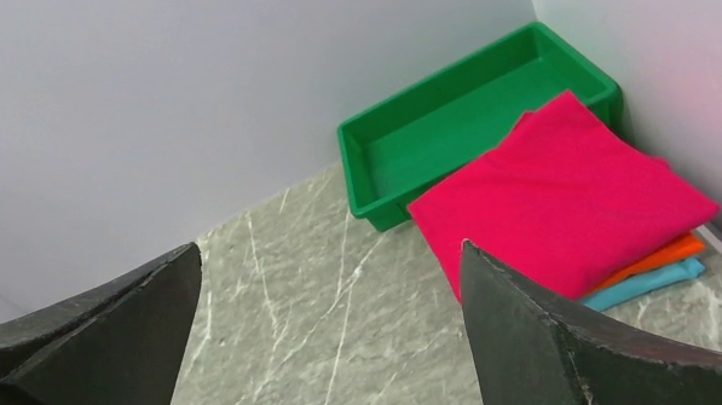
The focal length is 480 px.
<question>From the wrist camera view, how far is the teal shirt located at (643, 287) from the fingertips? Use millimetres.</question>
<answer>425 millimetres</answer>
<question>From fingertips to the orange shirt located at (664, 258), what's the distance? Use millimetres.</question>
<answer>422 millimetres</answer>
